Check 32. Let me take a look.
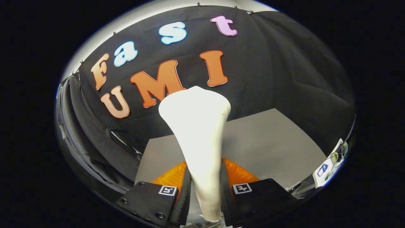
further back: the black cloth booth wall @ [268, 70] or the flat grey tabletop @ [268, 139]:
The black cloth booth wall
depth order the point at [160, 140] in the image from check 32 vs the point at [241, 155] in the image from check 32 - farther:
The point at [160, 140] in the image from check 32
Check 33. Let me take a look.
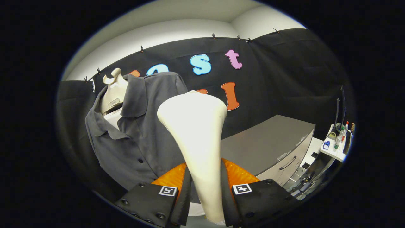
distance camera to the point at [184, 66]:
87 cm
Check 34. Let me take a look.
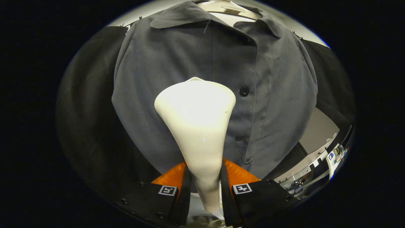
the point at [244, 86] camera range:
15 cm
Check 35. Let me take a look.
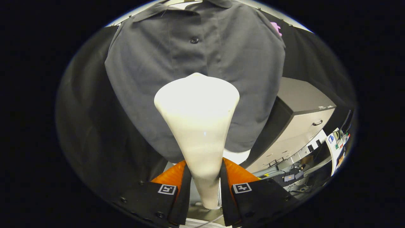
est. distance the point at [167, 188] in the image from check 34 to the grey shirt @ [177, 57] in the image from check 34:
17 cm
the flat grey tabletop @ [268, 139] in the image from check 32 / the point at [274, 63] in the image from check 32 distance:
95 cm
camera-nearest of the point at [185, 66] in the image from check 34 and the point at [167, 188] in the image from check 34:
The point at [167, 188] in the image from check 34
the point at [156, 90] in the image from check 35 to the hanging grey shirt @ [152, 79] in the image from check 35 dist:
3 cm
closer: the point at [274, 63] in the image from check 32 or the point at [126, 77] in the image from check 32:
The point at [126, 77] in the image from check 32
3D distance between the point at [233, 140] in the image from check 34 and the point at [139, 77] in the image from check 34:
21 cm
